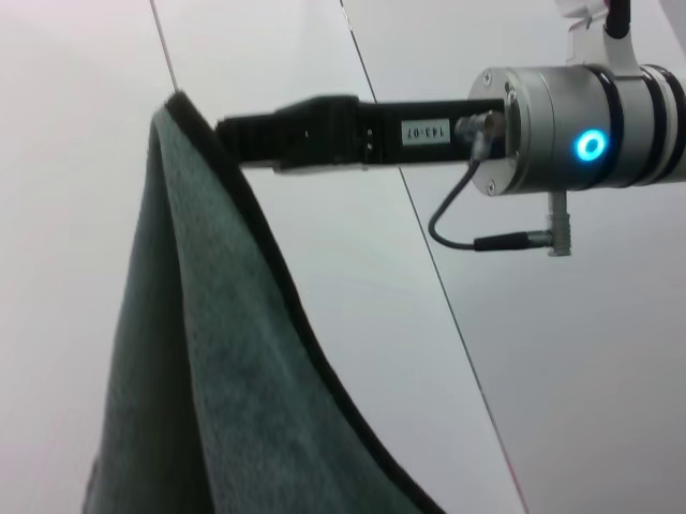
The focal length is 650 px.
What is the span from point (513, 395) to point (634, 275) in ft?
0.596

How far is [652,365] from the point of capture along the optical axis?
65.8 centimetres

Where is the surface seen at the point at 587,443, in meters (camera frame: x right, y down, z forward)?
(0.263, 0.193, 0.688)

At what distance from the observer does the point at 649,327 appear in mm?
661

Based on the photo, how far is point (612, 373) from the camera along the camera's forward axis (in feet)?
2.225

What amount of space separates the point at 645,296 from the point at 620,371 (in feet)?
0.266

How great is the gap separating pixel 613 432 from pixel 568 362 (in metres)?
0.081

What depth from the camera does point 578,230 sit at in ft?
2.305

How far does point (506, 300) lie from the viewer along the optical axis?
29.19 inches

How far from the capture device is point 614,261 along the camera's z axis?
2.234ft

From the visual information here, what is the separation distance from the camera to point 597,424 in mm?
684

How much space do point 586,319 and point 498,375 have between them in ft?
0.377

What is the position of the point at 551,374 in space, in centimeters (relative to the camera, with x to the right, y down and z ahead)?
(23.3, 12.4, 71.1)

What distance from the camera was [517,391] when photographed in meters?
0.729

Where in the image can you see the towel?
[215,375]
